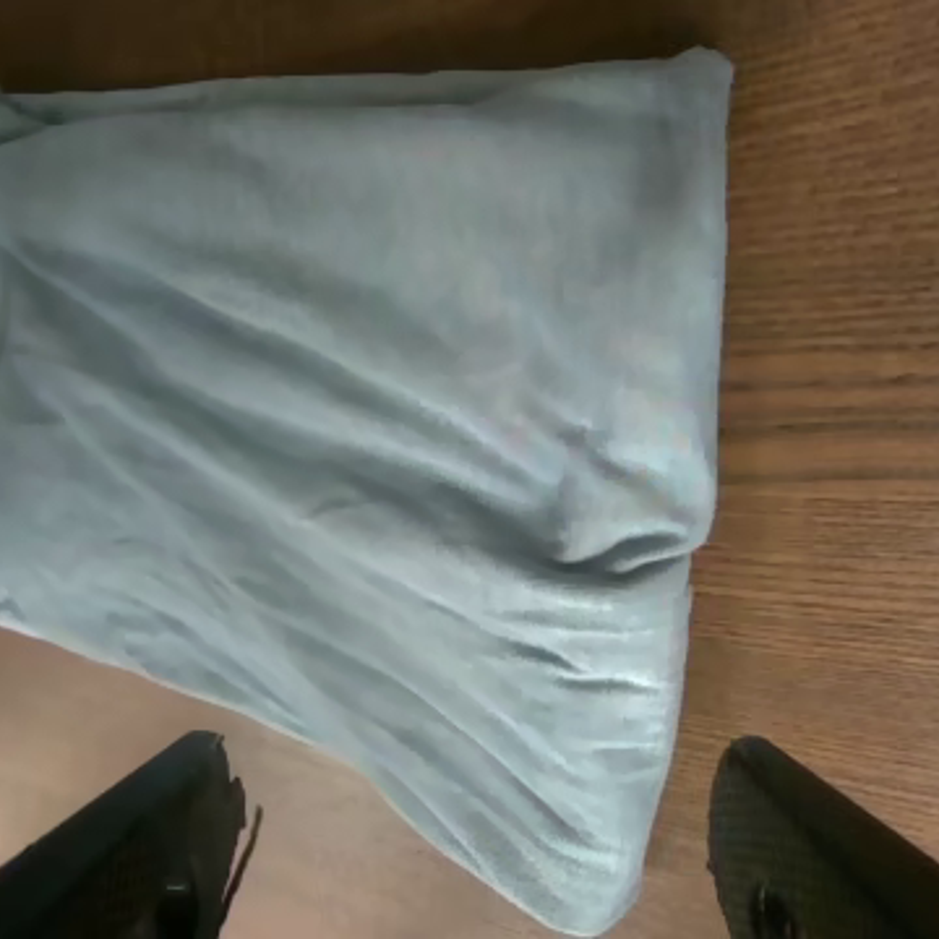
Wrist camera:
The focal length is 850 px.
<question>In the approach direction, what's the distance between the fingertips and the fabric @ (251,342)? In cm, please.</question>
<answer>14.1</answer>
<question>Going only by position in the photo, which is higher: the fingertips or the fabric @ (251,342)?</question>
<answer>the fabric @ (251,342)</answer>
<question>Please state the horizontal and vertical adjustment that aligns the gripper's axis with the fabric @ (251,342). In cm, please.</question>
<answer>left 5.8 / up 0.9</answer>
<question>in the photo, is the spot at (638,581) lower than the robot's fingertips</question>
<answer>no</answer>
